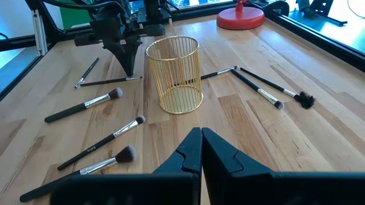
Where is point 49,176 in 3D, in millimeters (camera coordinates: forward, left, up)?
(248, 184, -99)

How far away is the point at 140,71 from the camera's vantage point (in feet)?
1.437

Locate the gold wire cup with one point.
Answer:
[174,75]

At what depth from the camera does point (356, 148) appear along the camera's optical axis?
229mm

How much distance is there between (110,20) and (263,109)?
29.6 cm

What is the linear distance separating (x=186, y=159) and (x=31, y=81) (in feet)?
1.851

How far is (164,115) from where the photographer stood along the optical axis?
0.314 metres

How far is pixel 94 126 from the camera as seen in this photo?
315 millimetres

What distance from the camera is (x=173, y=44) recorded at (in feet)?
1.018

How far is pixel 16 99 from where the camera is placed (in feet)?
1.332

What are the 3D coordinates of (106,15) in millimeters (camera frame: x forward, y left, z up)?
(338, 145, 161)

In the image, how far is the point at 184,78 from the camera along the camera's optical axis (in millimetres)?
276

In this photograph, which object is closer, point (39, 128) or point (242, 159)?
point (242, 159)

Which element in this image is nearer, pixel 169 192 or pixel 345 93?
pixel 169 192

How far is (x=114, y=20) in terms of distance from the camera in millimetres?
319

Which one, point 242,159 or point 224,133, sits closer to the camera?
point 242,159

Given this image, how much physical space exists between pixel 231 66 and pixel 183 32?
0.898ft

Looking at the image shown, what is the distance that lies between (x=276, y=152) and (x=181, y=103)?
0.503ft
